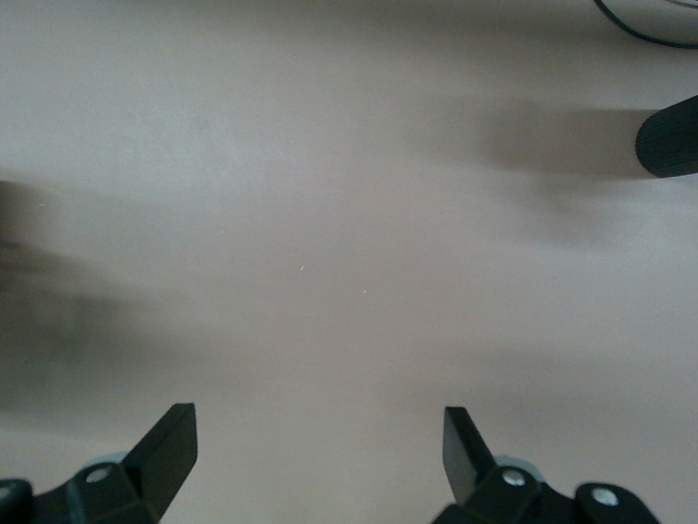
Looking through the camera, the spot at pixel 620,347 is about 62.1 cm away.
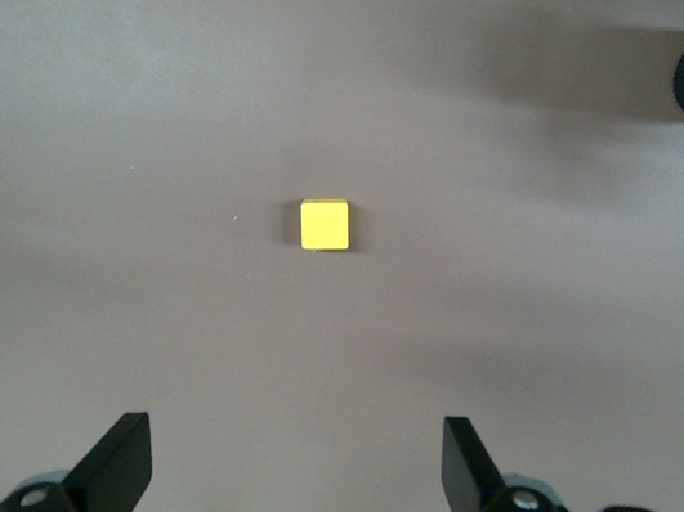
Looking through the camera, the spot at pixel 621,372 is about 61.5 cm away.
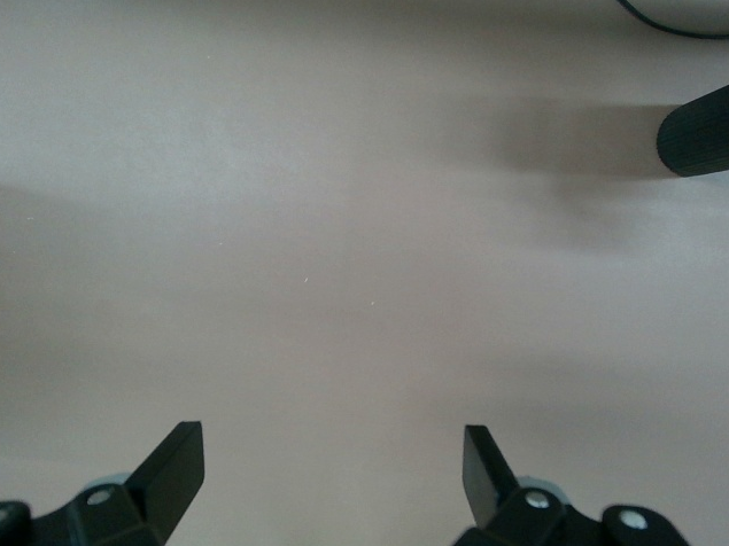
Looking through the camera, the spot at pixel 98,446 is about 66.3 cm away.
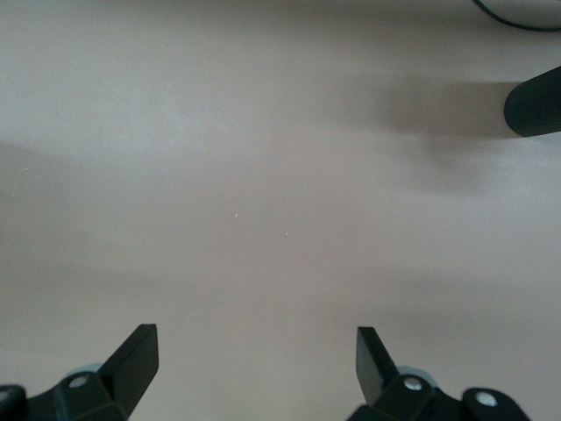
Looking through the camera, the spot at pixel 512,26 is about 57.8 cm away.
